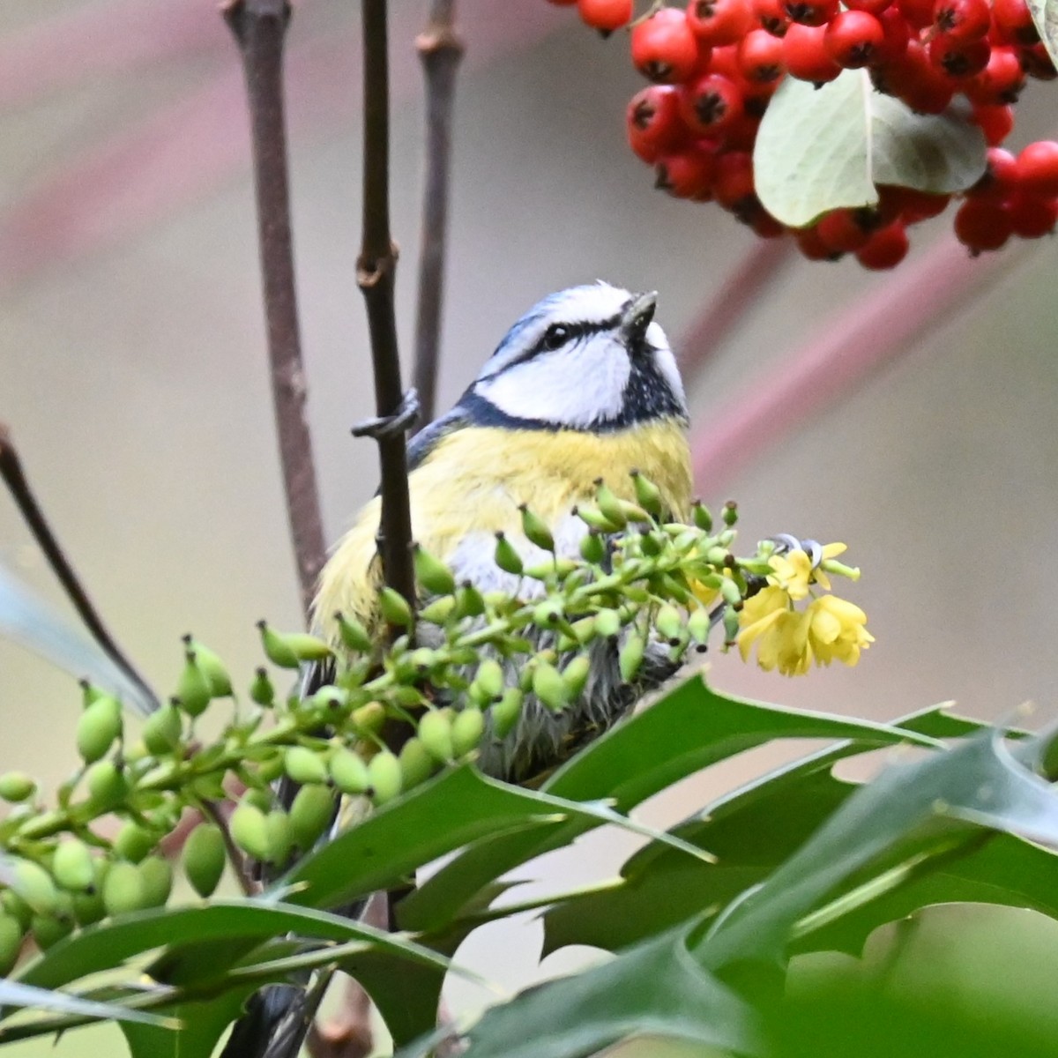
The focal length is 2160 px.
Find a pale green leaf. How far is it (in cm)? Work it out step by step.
Location: (855, 148)
Edge pixels: (753, 152), (984, 144)
Apparent span = √((984 − 753)² + (152 − 144)²) = 231 px
Actual span ≈ 2.9 cm
Depth = focal length × actual span / apparent span = 2160 × 2.9 / 231 = 27.1 cm
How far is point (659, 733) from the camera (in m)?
0.215
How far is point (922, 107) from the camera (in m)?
0.270
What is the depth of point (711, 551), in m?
0.228
